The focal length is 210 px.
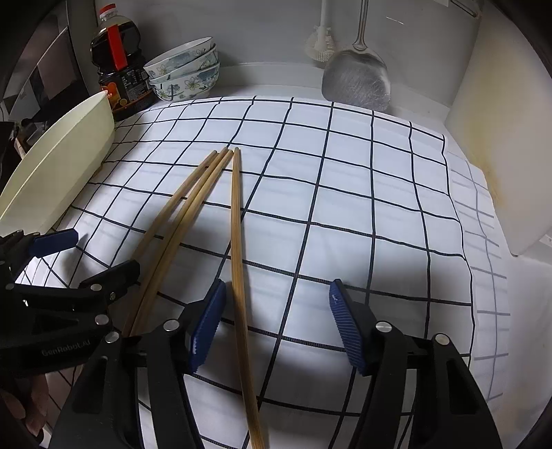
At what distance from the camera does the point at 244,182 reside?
17.0cm

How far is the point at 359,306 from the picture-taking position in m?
0.09

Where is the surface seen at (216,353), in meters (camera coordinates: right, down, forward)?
(-0.035, 0.067, 0.104)

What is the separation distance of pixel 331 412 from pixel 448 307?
4.13 inches

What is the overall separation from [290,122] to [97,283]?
222 mm

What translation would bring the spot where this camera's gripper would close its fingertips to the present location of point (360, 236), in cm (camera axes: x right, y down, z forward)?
(5.7, -3.6, 1.2)

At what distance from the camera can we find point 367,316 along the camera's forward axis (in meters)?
0.08

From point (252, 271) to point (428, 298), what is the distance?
0.12 m

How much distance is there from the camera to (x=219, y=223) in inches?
5.87

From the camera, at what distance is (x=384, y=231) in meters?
0.14

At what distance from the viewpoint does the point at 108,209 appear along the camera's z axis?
0.16m

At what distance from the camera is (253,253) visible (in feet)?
0.45

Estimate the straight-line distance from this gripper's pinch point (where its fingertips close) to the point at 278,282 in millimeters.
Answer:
8

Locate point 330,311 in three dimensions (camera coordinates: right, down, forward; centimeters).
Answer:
(3.1, 4.4, 11.7)

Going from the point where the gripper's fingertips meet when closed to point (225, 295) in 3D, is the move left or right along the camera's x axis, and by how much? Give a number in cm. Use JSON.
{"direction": "left", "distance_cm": 3.1}

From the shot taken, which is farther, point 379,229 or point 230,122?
point 230,122

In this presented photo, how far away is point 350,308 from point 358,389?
5.7 centimetres

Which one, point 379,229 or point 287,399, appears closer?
point 287,399

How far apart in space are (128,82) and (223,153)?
0.28 m

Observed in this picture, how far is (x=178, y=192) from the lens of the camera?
0.536 ft

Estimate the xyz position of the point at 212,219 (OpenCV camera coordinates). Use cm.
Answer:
(-4.7, -1.2, 15.1)

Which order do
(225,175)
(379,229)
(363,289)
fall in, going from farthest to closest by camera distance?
(225,175) → (379,229) → (363,289)

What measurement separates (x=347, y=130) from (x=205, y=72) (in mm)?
218

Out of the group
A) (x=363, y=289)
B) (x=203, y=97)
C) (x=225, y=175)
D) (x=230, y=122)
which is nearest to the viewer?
(x=363, y=289)

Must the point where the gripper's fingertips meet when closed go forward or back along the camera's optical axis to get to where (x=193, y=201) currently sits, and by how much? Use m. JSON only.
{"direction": "forward", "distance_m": 0.028}

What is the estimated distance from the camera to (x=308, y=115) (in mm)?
204

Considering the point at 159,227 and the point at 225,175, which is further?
the point at 225,175
